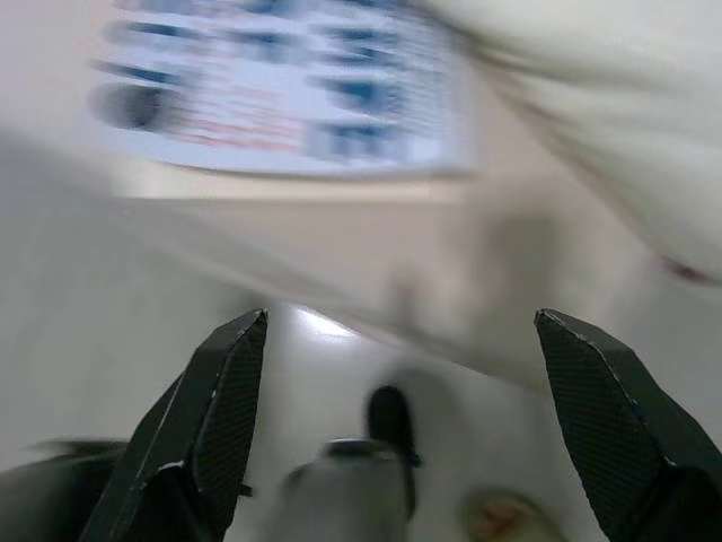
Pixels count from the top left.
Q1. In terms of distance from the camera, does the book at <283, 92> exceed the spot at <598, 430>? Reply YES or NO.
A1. YES

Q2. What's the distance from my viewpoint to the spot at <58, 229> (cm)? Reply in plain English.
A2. From where the picture was taken, the spot at <58, 229> is about 78.3 cm away.

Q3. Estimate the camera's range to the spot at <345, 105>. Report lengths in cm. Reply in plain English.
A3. The estimated depth of the spot at <345, 105> from the camera is 22.0 cm.

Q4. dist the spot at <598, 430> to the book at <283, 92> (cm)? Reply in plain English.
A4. A straight line from the spot at <598, 430> to the book at <283, 92> would be 19.4 cm long.

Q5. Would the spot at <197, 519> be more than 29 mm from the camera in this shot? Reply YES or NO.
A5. YES

